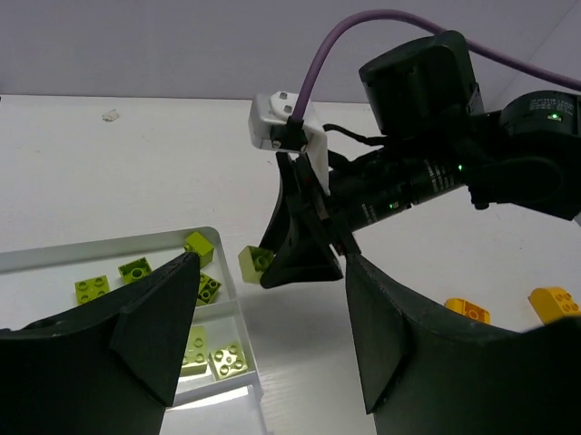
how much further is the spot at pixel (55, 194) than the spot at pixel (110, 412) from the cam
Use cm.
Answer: about 38.7 cm
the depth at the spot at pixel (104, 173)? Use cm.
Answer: about 50.1 cm
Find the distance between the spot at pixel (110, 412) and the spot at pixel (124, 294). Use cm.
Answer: about 3.0 cm
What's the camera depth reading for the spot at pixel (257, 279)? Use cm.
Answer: about 35.2 cm
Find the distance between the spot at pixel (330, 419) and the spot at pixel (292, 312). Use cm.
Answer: about 12.5 cm
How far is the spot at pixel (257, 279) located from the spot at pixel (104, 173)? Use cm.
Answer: about 29.9 cm
